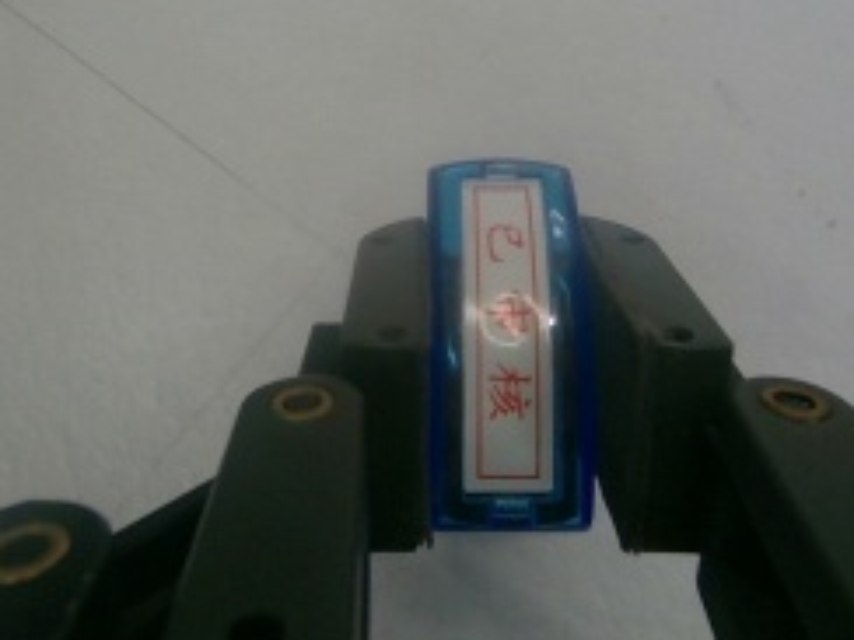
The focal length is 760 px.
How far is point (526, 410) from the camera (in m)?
0.09
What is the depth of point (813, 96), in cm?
17.7
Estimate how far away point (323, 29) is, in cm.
18.8
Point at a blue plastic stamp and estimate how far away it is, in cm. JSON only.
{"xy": [512, 354], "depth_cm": 9.0}
